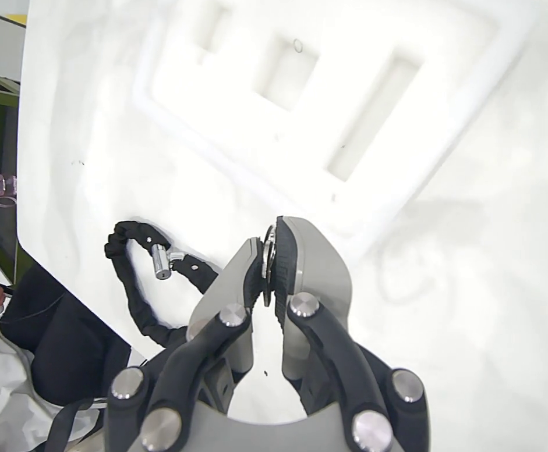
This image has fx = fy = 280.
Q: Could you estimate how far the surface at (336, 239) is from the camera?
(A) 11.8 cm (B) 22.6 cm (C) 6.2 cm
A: (B)
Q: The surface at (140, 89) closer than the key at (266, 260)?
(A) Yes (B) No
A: (B)
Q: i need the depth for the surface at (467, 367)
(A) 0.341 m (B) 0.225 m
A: (B)
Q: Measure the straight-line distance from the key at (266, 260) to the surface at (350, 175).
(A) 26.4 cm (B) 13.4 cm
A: (B)
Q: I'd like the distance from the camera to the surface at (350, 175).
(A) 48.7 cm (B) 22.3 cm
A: (B)
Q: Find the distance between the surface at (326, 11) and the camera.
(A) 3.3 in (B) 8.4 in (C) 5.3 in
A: (B)
